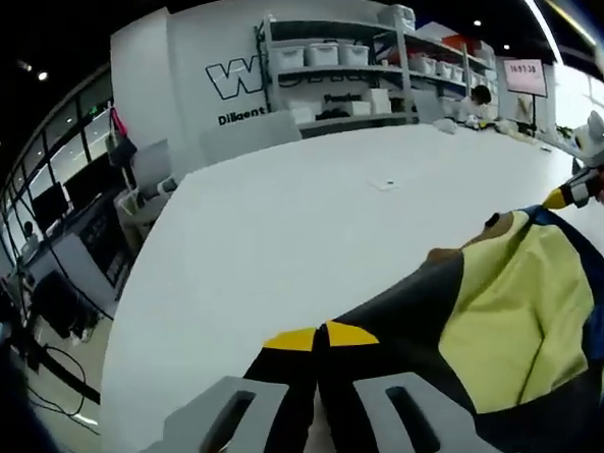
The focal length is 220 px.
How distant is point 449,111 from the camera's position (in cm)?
206.0

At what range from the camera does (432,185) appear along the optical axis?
0.34m

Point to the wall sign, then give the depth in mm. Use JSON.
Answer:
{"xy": [233, 81], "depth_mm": 1912}

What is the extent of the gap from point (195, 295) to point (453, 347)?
0.838 feet

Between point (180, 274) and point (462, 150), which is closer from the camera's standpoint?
point (180, 274)

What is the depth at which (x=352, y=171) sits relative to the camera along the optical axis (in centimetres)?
44.4

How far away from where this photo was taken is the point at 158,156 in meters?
1.56

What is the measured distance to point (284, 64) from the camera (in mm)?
1556

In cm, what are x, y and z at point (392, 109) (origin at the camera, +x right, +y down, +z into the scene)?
(110.9, -147.1, 224.2)

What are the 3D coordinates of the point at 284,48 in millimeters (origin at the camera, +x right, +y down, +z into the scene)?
(-185, -1613, 1462)

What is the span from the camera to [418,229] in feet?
0.80

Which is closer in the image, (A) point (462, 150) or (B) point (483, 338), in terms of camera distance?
(B) point (483, 338)

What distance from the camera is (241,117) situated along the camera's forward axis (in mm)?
2152

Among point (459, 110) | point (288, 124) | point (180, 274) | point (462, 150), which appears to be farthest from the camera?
point (459, 110)

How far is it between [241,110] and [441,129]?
204.8cm

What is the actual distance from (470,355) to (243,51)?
2750mm

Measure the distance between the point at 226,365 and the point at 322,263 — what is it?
141mm

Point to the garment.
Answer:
(513, 310)

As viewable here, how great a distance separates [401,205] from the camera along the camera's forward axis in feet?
0.97
